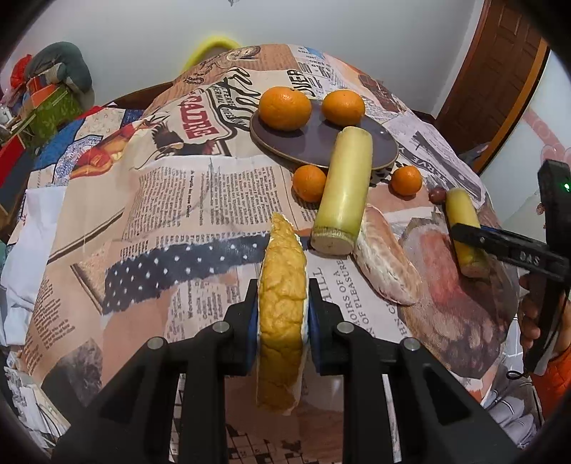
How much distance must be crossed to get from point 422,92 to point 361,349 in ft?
7.868

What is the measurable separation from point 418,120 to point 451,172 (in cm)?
17.7

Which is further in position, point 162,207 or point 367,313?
point 162,207

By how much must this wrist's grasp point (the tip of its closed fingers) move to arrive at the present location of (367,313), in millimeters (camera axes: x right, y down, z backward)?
(57, 23, -9)

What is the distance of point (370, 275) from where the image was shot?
152 mm

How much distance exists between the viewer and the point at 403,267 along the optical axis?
151 millimetres

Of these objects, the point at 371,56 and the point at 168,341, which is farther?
the point at 371,56

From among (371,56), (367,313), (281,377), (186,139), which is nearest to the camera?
(281,377)

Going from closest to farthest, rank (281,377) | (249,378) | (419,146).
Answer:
(281,377) → (249,378) → (419,146)

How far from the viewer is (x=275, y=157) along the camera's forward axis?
22.2cm

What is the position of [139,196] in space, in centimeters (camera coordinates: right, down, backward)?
(-14.1, -3.3, -17.4)

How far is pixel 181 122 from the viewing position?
0.241 meters

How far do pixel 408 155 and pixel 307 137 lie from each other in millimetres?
156

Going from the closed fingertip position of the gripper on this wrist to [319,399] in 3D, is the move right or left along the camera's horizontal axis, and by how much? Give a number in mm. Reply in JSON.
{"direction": "right", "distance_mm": 20}

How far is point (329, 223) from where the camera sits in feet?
0.499

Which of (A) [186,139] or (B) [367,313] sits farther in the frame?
(A) [186,139]

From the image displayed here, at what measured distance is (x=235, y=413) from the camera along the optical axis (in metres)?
0.090

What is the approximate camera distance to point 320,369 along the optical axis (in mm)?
65

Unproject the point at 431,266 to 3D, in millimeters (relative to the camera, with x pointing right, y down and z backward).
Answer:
(135, 33, -169)

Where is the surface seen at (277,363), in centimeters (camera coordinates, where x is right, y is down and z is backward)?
(-0.4, 5.7, -8.2)

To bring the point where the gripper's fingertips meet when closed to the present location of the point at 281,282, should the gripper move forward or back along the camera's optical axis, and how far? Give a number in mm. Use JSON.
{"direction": "back", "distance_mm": 38}

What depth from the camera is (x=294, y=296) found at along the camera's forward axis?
0.297 ft

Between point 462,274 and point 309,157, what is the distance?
0.206 m

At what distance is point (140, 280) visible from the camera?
0.131m

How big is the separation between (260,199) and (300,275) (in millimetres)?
107

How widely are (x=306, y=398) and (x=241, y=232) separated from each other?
0.125 meters

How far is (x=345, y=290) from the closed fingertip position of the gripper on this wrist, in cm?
4.8
